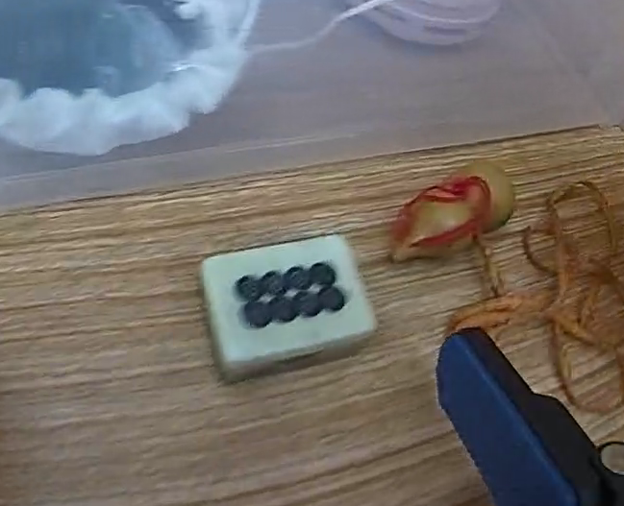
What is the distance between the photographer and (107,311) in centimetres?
13.1

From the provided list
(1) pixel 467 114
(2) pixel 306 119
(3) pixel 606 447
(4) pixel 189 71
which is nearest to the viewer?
(3) pixel 606 447

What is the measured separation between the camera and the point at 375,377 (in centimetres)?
13.7

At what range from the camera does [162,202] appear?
0.15m

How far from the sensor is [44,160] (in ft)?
0.41

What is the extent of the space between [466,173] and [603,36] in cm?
5.7

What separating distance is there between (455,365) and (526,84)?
0.288 ft

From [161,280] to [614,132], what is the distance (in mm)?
173

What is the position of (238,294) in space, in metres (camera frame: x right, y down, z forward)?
(-0.015, 0.009, 0.122)

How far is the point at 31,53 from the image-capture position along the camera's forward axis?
0.309 ft

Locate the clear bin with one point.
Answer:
(397, 126)

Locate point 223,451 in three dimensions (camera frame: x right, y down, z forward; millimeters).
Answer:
(-18, 43, 121)

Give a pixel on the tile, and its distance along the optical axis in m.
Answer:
(287, 303), 0.124 m

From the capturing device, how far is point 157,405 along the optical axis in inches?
4.85

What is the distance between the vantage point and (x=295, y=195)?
15.9 centimetres

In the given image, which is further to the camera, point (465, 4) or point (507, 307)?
point (507, 307)

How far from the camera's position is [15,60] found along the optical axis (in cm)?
9.4

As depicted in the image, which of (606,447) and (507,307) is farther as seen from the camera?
(507,307)

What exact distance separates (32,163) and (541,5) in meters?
0.13
